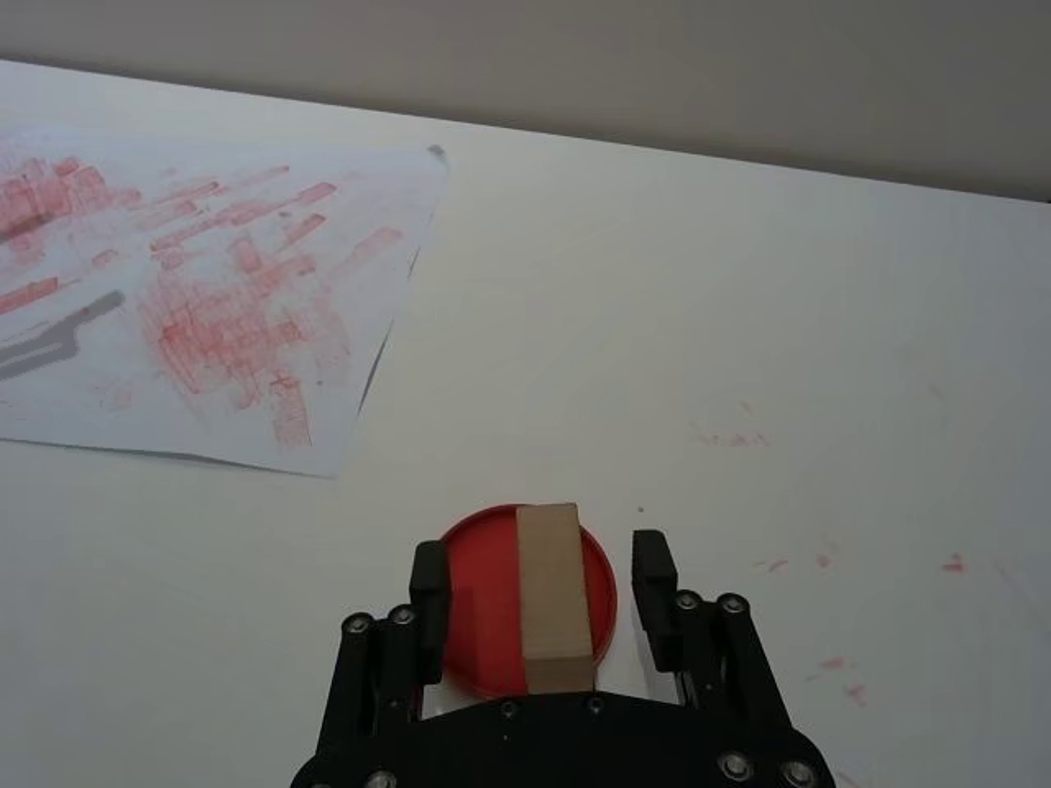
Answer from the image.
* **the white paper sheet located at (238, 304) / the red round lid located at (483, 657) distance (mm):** 208
